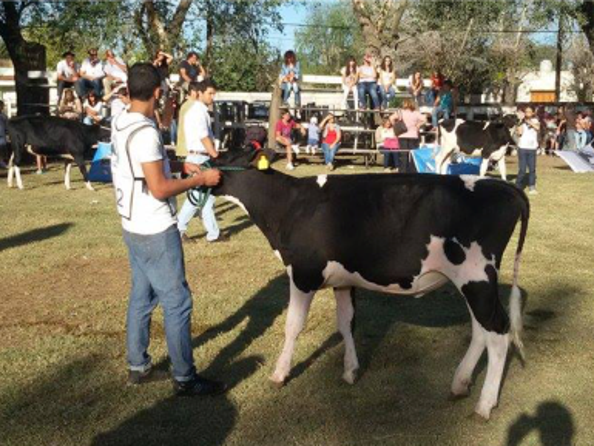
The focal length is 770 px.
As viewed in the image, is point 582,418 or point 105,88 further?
point 105,88

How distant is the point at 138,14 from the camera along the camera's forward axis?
2715 cm

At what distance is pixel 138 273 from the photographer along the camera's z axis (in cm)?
516

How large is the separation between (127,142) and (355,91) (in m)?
17.6

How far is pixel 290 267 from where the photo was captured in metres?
5.18

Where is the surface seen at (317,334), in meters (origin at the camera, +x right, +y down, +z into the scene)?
(0.17, 0.94, 6.55)

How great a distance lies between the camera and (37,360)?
19.6 feet

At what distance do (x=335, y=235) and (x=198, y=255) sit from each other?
16.0ft

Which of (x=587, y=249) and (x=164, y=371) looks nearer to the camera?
(x=164, y=371)

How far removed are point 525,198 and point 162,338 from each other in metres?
3.18

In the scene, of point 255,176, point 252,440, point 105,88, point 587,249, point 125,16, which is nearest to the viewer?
point 252,440

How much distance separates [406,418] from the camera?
4.85 meters

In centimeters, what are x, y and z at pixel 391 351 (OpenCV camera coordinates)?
(75, 101, 609)

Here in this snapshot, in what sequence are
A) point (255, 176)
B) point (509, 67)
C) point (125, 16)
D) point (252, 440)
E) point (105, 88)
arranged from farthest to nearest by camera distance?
point (509, 67), point (125, 16), point (105, 88), point (255, 176), point (252, 440)

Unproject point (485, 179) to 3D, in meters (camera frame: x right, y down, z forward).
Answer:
(1.28, -0.29, 5.18)

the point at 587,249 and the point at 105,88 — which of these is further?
the point at 105,88

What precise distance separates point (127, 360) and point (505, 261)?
5.35 m

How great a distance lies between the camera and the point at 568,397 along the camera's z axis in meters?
5.11

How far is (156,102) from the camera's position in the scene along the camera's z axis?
5081 mm

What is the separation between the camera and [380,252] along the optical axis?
5.04m

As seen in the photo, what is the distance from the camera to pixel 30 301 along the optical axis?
25.2 ft

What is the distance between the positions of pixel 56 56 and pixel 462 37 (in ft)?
110

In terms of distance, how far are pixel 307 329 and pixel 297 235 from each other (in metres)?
1.78
